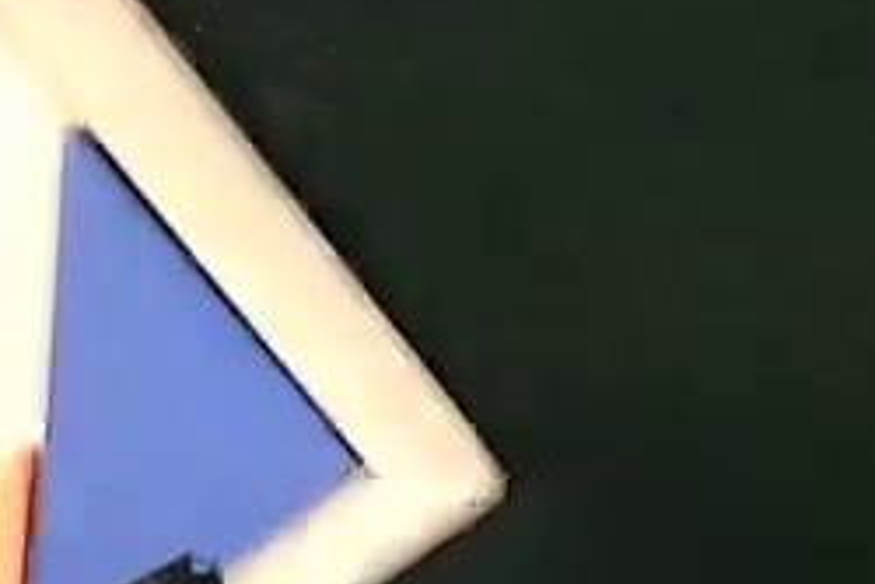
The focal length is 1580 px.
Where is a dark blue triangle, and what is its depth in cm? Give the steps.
Pixel: (190, 442)
Endpoints: (55, 388), (317, 410)
Apparent size = sqrt((317 - 55)^2 + (410 - 388)^2) = 263 px
Physical size: about 2.9 cm
Distance from the camera = focal length * physical size / apparent size = 1580 * 2.9 / 263 = 17.4 cm
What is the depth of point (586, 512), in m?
0.190
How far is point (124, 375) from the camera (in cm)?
17.6
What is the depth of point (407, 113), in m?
0.173
